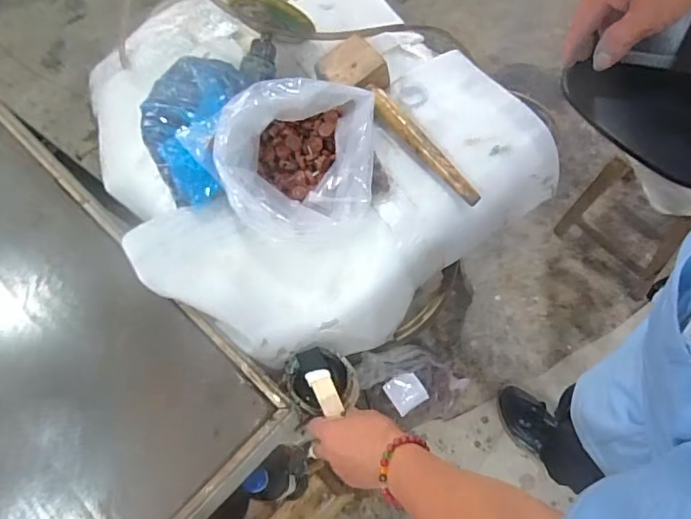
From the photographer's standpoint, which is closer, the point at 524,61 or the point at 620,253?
the point at 620,253

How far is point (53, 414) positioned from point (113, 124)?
1.357 feet

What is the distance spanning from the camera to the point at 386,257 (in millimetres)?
655

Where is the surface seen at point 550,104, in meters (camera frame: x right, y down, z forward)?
(0.599, -0.450, 1.464)

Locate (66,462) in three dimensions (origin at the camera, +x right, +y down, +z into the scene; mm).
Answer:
(-325, 241, 632)

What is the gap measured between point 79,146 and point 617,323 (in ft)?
5.548

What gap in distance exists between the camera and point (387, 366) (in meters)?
1.048

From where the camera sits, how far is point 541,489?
43.90 inches

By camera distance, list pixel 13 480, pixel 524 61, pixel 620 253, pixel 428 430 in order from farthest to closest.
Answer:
1. pixel 524 61
2. pixel 620 253
3. pixel 428 430
4. pixel 13 480

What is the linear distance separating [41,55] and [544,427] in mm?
1949

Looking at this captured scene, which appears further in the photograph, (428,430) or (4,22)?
(4,22)

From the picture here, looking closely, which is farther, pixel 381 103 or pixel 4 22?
pixel 4 22

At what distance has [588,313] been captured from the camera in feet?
4.116

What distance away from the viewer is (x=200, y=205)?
0.669 metres

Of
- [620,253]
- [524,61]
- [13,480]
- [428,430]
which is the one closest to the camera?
[13,480]

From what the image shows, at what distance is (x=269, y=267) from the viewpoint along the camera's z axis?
2.156 ft

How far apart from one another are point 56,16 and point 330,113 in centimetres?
166.5

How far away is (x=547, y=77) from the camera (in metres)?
1.494

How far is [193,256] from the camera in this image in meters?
0.657

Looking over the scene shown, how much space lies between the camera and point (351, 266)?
64.0cm

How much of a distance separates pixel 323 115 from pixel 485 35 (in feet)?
3.861

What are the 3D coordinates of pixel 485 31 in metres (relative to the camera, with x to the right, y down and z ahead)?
(0.446, -0.711, 1.624)

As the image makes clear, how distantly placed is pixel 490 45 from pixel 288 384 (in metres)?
1.356
